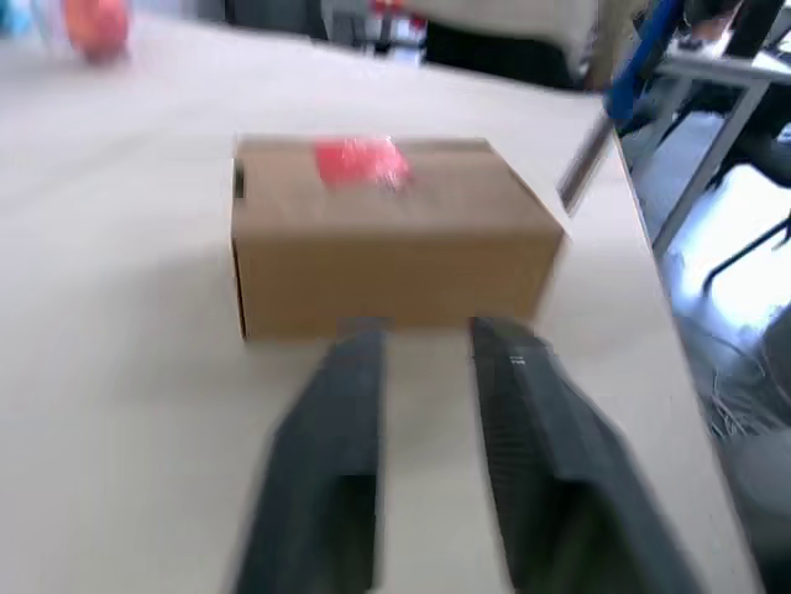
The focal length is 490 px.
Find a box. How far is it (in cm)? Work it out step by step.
Location: (413, 234)
Opposite edges: (232, 238), (561, 238)
Apparent size = 561 - 232 = 329 px
Actual size ≈ 13.8 cm
Depth = focal length * actual size / apparent size = 490 * 13.8 / 329 = 20.6 cm
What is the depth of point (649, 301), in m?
0.286
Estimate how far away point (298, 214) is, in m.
0.198
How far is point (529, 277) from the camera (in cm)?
22.3
